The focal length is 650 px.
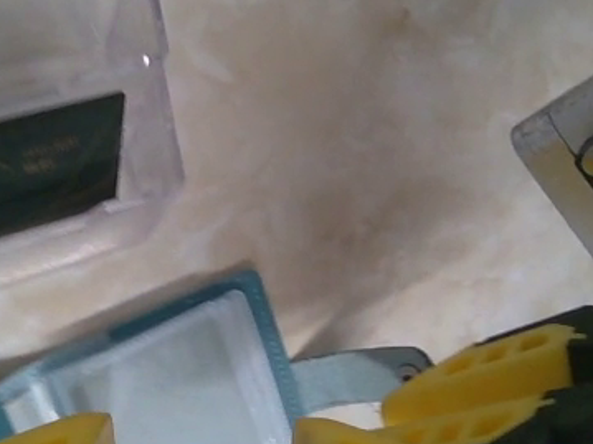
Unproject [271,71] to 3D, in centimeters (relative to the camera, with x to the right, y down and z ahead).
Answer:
(-0.9, -5.5, 23.9)

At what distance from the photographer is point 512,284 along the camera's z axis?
30.7 cm

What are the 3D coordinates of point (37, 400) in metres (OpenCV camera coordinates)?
(-0.081, 0.056, 0.195)

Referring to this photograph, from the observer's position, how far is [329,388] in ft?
0.835

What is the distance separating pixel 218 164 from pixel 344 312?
0.078 metres

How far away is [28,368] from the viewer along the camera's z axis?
197 mm

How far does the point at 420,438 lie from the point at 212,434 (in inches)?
3.19

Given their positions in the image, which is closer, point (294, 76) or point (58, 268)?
point (58, 268)

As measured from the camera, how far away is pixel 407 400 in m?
0.208

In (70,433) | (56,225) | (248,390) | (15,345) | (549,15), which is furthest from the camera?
(549,15)

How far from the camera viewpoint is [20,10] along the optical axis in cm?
19.2

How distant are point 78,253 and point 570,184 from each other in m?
0.144

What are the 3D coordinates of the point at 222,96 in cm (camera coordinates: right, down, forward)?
(-2.7, -4.5, 22.9)

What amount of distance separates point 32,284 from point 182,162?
0.065 m

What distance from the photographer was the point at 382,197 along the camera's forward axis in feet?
0.878

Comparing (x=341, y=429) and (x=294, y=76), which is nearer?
(x=341, y=429)

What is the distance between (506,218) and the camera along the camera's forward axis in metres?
0.303

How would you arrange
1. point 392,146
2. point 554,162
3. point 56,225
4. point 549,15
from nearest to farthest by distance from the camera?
point 554,162 → point 56,225 → point 392,146 → point 549,15

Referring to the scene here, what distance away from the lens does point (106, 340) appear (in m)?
0.207

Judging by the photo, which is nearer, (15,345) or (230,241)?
(15,345)

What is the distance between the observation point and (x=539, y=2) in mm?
309

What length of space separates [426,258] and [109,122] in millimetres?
160

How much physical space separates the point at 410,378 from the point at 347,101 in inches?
4.15
